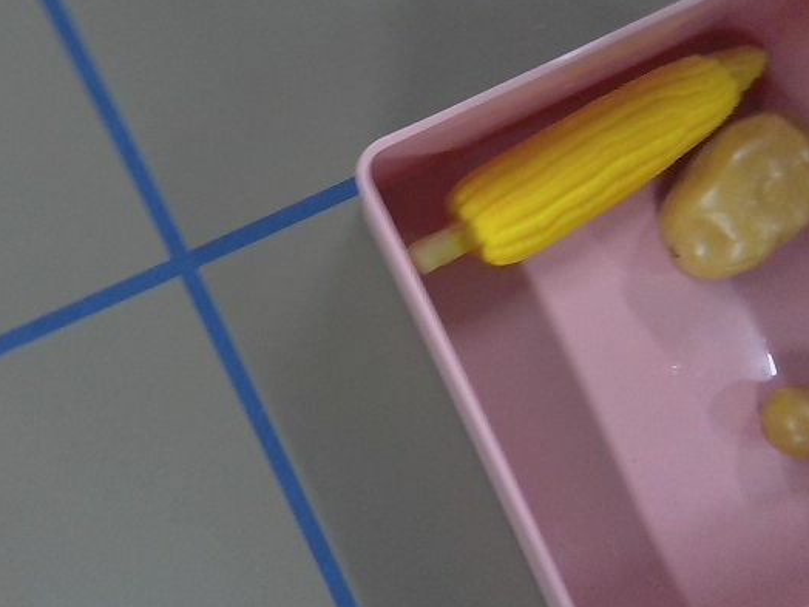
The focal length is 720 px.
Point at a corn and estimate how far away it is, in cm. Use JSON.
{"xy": [587, 161], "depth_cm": 34.3}
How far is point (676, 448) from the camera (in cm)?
38.3
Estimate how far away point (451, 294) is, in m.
0.380
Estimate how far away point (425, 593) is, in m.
0.381
